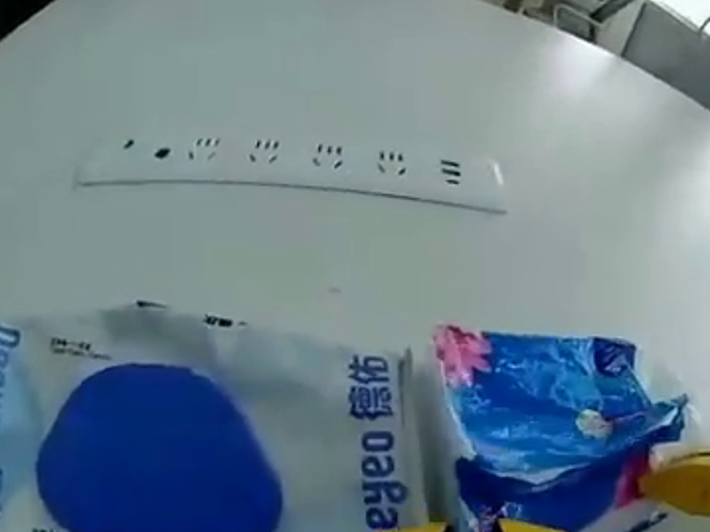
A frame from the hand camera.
Query: Which one is farther, camera-wise: the spot at (315, 72) or the spot at (238, 279)?
Result: The spot at (315, 72).
Query: Which sits further from the lens, the spot at (234, 337) or the spot at (566, 244)?
Result: The spot at (566, 244).
Query: camera to the spot at (384, 422) distance pls
Result: 14.4cm.
